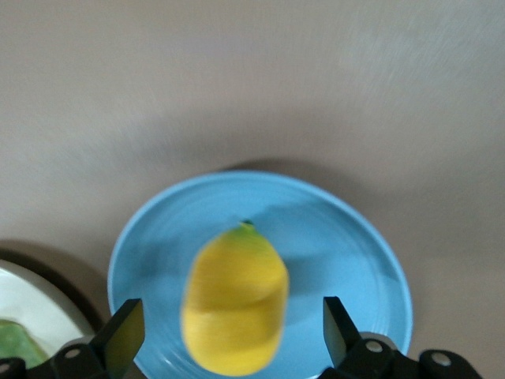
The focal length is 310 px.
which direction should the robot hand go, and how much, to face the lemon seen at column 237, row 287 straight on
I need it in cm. right 0.2 cm / up 0.5 cm
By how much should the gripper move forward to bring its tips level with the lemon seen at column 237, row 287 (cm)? 0.7 cm
